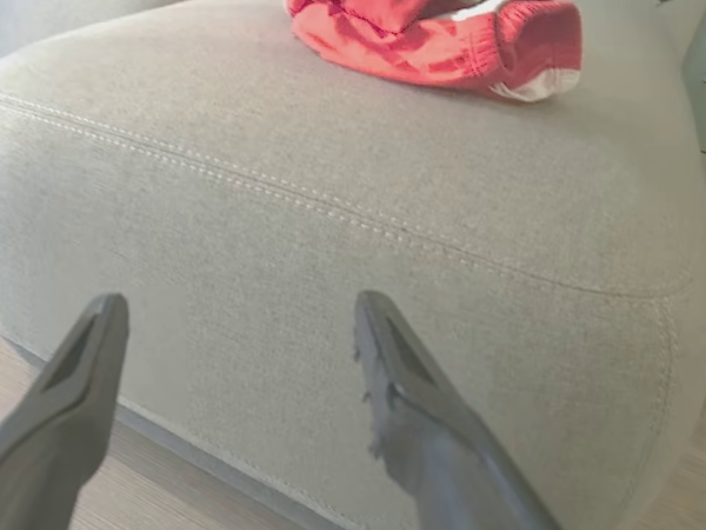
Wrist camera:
closer: point (x=659, y=376) or point (x=477, y=99) = point (x=659, y=376)
point (x=440, y=322) distance to camera = 309 mm
estimated 3D distance, point (x=440, y=322) to point (x=659, y=376) = 110 mm
